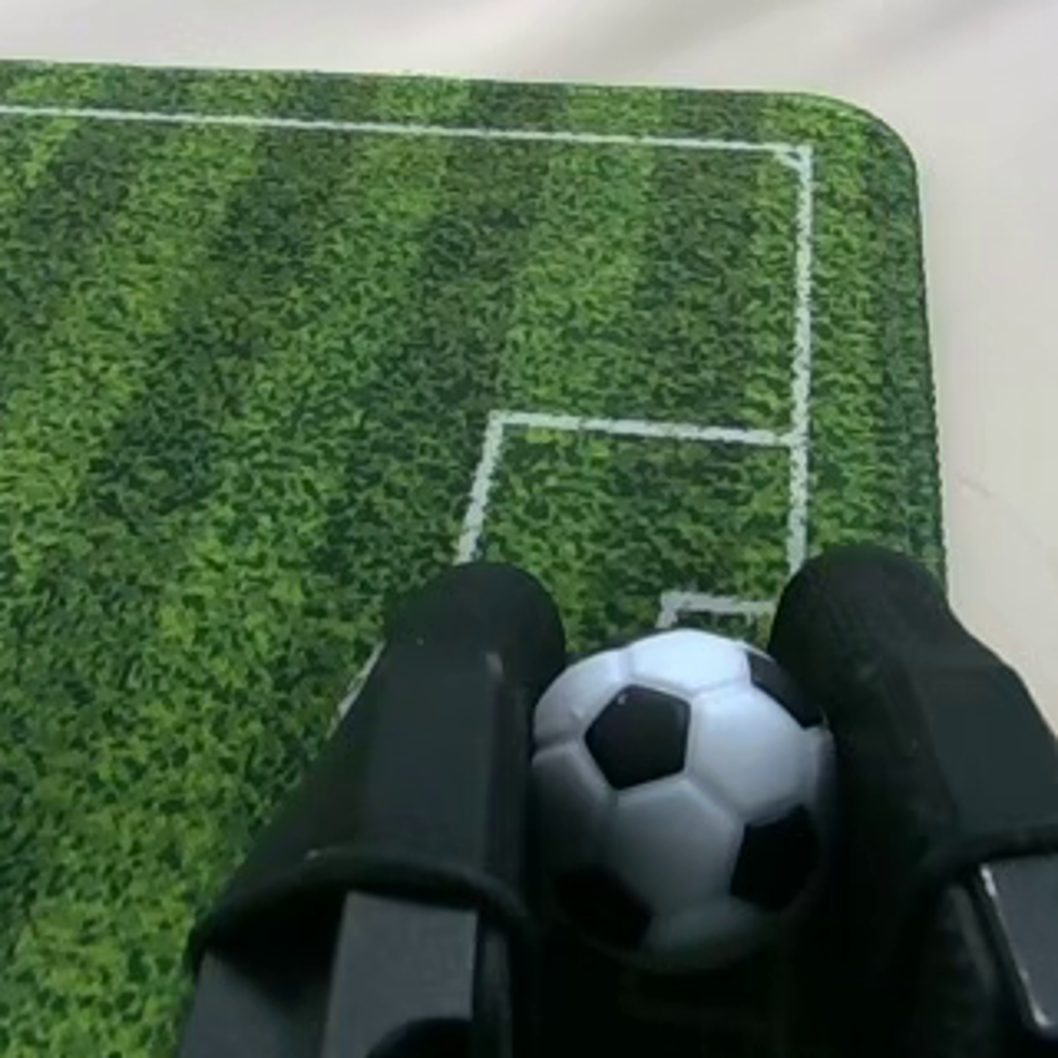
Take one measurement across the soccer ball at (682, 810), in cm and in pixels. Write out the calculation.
True size ≈ 2.1 cm
Edge pixels: (682, 633), (682, 970)
Size in the image = 970 - 633 = 337 px
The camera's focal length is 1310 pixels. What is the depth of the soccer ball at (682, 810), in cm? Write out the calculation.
Distance from the camera = focal length * true size / size in the image = 1310 * 2.1 / 337 = 8.2 cm
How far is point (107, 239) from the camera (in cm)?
14.8
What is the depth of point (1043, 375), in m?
0.124
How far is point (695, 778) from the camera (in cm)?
7.6
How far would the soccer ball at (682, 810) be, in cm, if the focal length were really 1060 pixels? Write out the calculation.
Distance from the camera = focal length * true size / size in the image = 1060 * 2.1 / 337 = 6.6 cm
